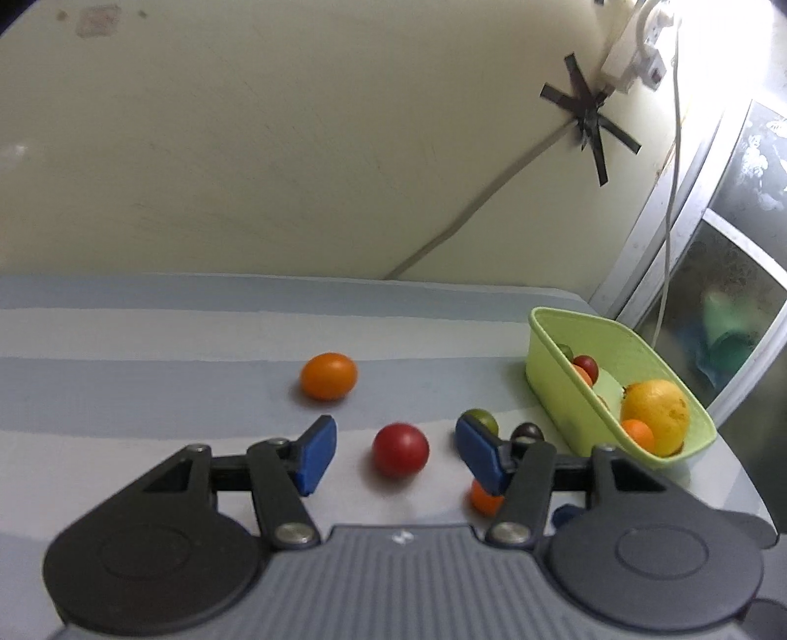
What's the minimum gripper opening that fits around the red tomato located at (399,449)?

2.8 cm, roughly.

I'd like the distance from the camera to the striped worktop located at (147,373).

Its depth is about 17.7 cm.

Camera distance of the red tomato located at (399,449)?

The red tomato located at (399,449) sits about 16.9 cm away.

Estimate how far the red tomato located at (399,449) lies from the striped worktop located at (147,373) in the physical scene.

Around 15.1 cm, point to point.

